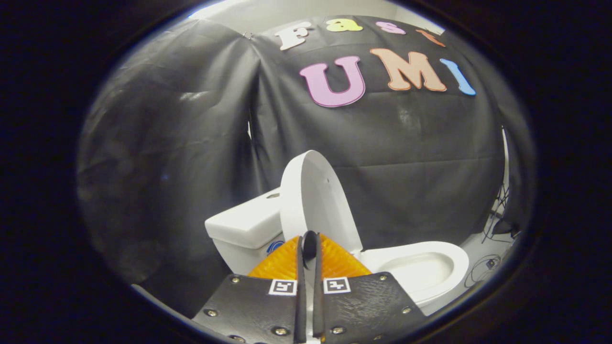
Give me the range from the camera to the tank at [246, 222]. Use cm. Round it. Say it as you would aloud.
Nineteen centimetres
Range to the point at [361, 121], in cm? Round it. Say it as you would aloud.
Sixty-six centimetres
Depth reading at the point at [197, 120], in cm? Round it. Say it as you would aloud.
Forty-three centimetres
What's the straight distance from the tank at [246, 222] over to the point at [238, 269], in cm? Round it. Say it as you would aloud.
Fifteen centimetres
does the point at [409, 101] sit further than 43 centimetres away from the lens
(Y/N)
Y
Camera-to-point at [260, 176] range, in cm? Round it. Say it as you would aloud.
Sixty-eight centimetres
camera-to-point at [397, 114] minus camera-to-point at [238, 269], in cm? Round it. Say it as you would aloud.
Thirty-six centimetres
